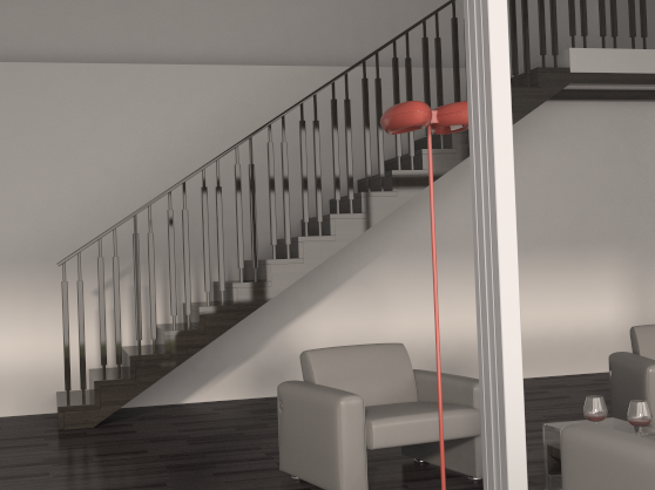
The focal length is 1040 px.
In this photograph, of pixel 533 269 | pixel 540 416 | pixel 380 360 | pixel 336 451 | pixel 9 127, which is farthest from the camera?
pixel 533 269

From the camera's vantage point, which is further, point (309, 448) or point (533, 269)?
point (533, 269)

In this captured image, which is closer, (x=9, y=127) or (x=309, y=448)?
(x=309, y=448)

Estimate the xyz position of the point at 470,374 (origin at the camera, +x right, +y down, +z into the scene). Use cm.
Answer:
(135, 123, 988)

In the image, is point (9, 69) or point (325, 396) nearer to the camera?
point (325, 396)

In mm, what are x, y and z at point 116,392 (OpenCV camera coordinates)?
(-1625, 1136, 8048)

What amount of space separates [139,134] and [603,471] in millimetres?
6220

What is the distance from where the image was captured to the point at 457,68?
29.0ft

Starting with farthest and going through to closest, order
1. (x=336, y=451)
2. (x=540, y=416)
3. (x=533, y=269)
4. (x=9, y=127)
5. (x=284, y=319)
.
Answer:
(x=533, y=269), (x=284, y=319), (x=9, y=127), (x=540, y=416), (x=336, y=451)

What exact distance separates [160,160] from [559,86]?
11.7 feet

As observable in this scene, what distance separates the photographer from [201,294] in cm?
923

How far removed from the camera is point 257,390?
934cm

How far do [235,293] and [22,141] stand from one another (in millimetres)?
2320

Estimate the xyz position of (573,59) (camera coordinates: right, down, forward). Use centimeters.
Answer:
(217, -164, 913)

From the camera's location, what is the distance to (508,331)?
2.68 meters

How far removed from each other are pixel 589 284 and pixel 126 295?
177 inches

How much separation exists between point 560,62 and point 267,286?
3.37m

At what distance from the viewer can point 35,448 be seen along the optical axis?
23.5 ft

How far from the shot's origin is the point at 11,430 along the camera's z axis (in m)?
8.00

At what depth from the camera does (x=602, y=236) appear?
10.3 metres

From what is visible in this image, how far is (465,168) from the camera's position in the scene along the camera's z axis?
9.92 m

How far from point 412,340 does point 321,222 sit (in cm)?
184

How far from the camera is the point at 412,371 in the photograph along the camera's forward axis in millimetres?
6095
